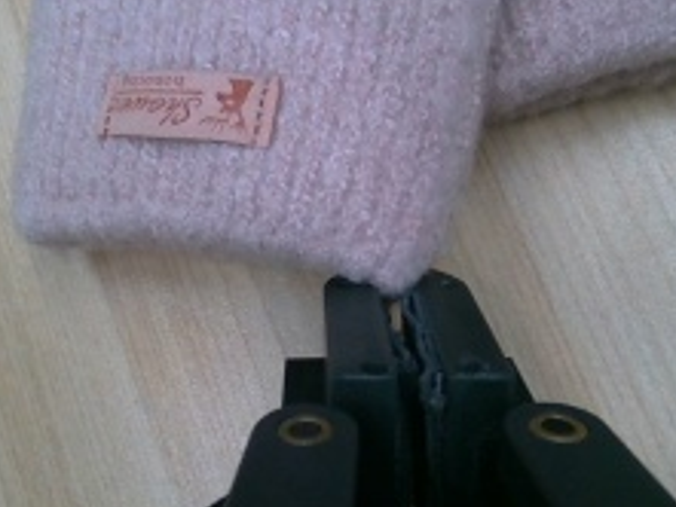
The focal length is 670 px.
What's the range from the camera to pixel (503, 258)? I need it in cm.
about 11.7 centimetres
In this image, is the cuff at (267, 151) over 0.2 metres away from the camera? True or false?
false
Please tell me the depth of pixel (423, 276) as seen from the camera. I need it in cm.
about 9.6 centimetres
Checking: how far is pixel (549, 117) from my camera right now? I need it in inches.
about 4.7 inches
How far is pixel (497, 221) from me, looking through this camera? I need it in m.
about 0.118 metres
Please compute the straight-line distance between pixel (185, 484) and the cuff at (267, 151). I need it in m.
about 0.061 metres
